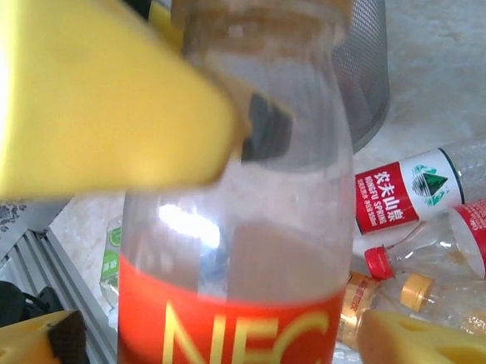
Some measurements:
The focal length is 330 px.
[request] If this photo were printed on clear film and viewed from the back, would the NFC bottle @ (236, 250) be on the left or right of the red-labelled bottle @ (398, 191)?
[reply] right
[request] If a divider is placed between the NFC bottle @ (236, 250) and the red-labelled bottle @ (398, 191), on which side of it in the image does the red-labelled bottle @ (398, 191) end up, right or left?
[reply] right
